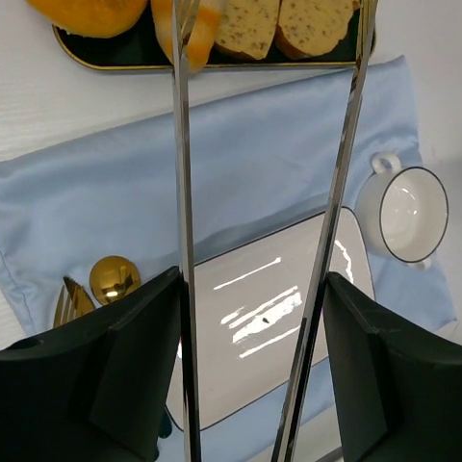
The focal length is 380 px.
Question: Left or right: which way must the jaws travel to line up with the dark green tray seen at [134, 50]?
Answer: left

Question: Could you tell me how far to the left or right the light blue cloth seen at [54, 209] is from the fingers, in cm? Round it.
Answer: 16 cm to the left

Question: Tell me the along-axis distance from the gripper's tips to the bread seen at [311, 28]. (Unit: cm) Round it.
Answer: 31 cm

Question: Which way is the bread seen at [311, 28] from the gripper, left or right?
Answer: right

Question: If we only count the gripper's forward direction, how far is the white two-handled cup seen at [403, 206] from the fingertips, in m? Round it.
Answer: 0.24 m

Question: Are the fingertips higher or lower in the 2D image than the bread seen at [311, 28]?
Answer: lower

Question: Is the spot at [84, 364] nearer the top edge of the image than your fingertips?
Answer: no

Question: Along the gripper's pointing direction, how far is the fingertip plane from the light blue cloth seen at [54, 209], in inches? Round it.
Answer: 5 in

